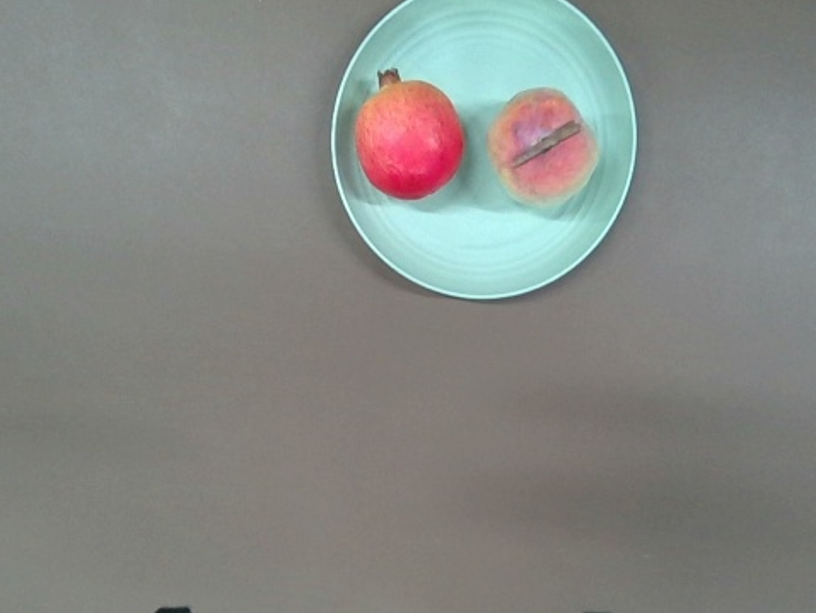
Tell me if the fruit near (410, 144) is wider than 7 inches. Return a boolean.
false
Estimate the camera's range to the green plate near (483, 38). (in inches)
19
